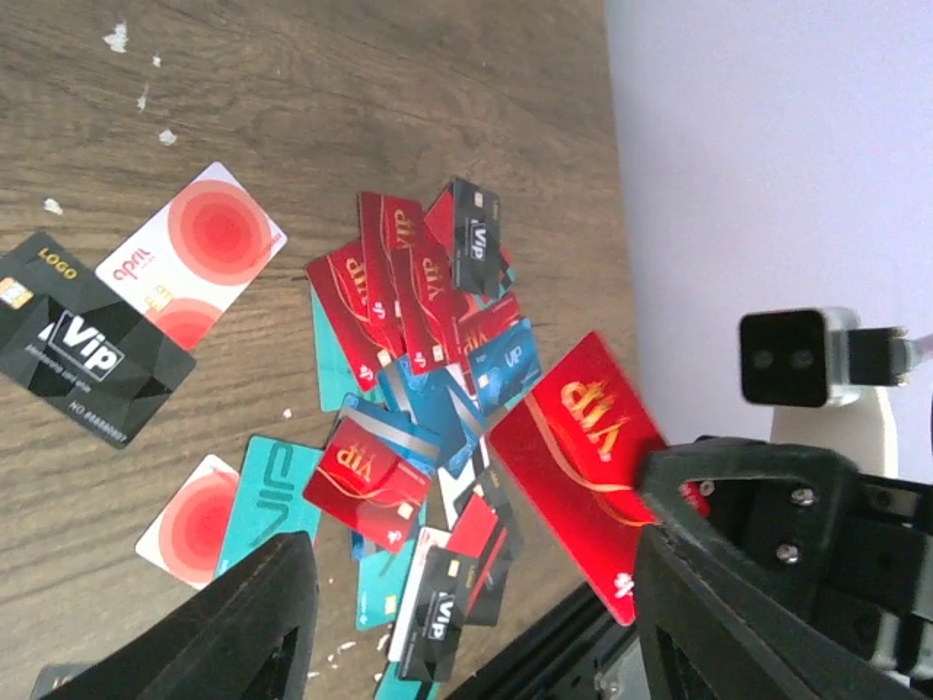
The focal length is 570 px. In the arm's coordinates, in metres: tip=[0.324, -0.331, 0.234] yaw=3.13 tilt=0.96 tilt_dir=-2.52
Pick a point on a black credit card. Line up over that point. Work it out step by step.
Black credit card: at (76, 343)
Spot straight below the gripper: (81, 465)
Offset right in the image ≈ -0.004 m
Offset up in the image ≈ 0.052 m
Image right, in the arm's axes = (cos(yaw), sin(yaw)) = (cos(3.13), sin(3.13)) = (-1.000, 0.012)
Image up, in the arm's axes = (-sin(yaw), cos(yaw)) = (-0.012, -1.000)
Move = offset right × image right + offset up × image up = -0.004 × (-1.000, 0.012) + 0.052 × (-0.012, -1.000) = (0.003, -0.052) m
New position = tip + move = (0.324, -0.331) + (0.003, -0.052) = (0.327, -0.383) m
Length of the move = √(0.003² + (-0.052)²) = 0.052 m
Already lined up (within 0.02 m)? 0.052 ≥ 0.02, so no
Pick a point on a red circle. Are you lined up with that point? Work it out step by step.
Red circle: at (219, 229)
Spot straight below the gripper: (81, 465)
Offset right in the image ≈ 0.057 m
Offset up in the image ≈ 0.115 m
Image right, in the arm's axes = (cos(yaw), sin(yaw)) = (cos(3.13), sin(3.13)) = (-1.000, 0.012)
Image up, in the arm's axes = (-sin(yaw), cos(yaw)) = (-0.012, -1.000)
Move = offset right × image right + offset up × image up = 0.057 × (-1.000, 0.012) + 0.115 × (-0.012, -1.000) = (-0.058, -0.114) m
New position = tip + move = (0.324, -0.331) + (-0.058, -0.114) = (0.266, -0.445) m
Length of the move = √((-0.058)² + (-0.114)²) = 0.128 m
Lined up (within 0.02 m)? 0.128 ≥ 0.02, so no
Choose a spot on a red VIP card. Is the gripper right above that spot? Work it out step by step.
Red VIP card: at (365, 484)
Spot straight below the gripper: (81, 465)
Offset right in the image ≈ 0.152 m
Offset up in the image ≈ -0.026 m
Image right, in the arm's axes = (cos(yaw), sin(yaw)) = (cos(3.13), sin(3.13)) = (-1.000, 0.012)
Image up, in the arm's axes = (-sin(yaw), cos(yaw)) = (-0.012, -1.000)
Move = offset right × image right + offset up × image up = 0.152 × (-1.000, 0.012) + (-0.026) × (-0.012, -1.000) = (-0.152, 0.028) m
New position = tip + move = (0.324, -0.331) + (-0.152, 0.028) = (0.172, -0.303) m
Length of the move = √((-0.152)² + 0.028²) = 0.155 m
Lined up (within 0.02 m)? 0.155 ≥ 0.02, so no
